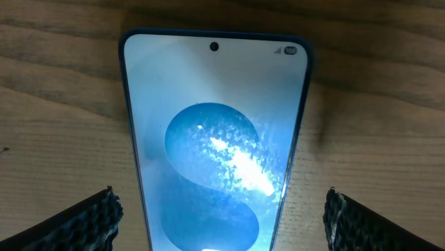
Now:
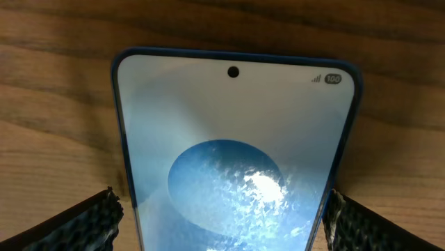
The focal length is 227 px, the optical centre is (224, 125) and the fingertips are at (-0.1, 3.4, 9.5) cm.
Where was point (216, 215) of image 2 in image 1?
[205, 170]
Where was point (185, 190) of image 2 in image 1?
[179, 149]
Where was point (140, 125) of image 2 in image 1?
[142, 92]
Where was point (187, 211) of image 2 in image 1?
[181, 167]
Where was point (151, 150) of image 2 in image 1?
[151, 114]
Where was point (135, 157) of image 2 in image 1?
[138, 120]
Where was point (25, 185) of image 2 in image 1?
[43, 152]
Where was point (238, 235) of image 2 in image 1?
[224, 188]
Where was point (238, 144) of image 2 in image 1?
[220, 106]
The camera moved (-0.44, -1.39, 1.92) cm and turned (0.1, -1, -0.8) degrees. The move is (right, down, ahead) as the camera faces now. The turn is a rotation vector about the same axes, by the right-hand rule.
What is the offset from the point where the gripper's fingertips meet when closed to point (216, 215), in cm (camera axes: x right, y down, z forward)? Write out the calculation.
Match in image 1: (205, 170)
Lens distortion: small
With the camera's turn undone = (205, 170) rotated by (-0.1, 1, 0.8) degrees = (208, 170)
Shift in y = 170 - 215 = -45 px
Pixels from centre = 170 - 125 = 45 px
Depth = (focal length * move down - pixels from centre * move ahead) / shift = (227 * (-1.39) - 45 * 1.92) / (-45) = (-315.53 - 86.4) / (-45) = -401.93 / (-45) = 8.9 cm
Right of the camera = (x - centre x) * depth / focal length = (216 - 224) * 8.9 / 227 = -0.3 cm
Down from the camera = (y - centre y) * depth / focal length = (215 - 125) * 8.9 / 227 = 3.5 cm
From the fingertips = (right, down, depth) - fingertips = (-0.3, 3.5, 8.9) - (-0.1, 3.4, 9.5) = (-0.2, 0.1, -0.6) cm
Is that point where the fingertips would close? yes
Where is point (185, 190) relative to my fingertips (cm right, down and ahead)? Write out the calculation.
Match in image 1: (179, 149)
Lens distortion: small
With the camera's turn undone = (179, 149) rotated by (-0.1, 1, 0.8) degrees = (183, 149)
Shift in y = 149 - 190 = -41 px
Pixels from centre = 149 - 125 = 24 px
Depth = (focal length * move down - pixels from centre * move ahead) / shift = (227 * (-1.39) - 24 * 1.92) / (-41) = (-315.53 - 46.08) / (-41) = -361.61 / (-41) = 8.8 cm
Right of the camera = (x - centre x) * depth / focal length = (185 - 224) * 8.8 / 227 = -1.5 cm
Down from the camera = (y - centre y) * depth / focal length = (190 - 125) * 8.8 / 227 = 2.5 cm
From the fingertips = (right, down, depth) - fingertips = (-1.5, 2.5, 8.8) - (-0.1, 3.4, 9.5) = (-1.4, -0.9, -0.7) cm
Is that point where the fingertips would close? maybe
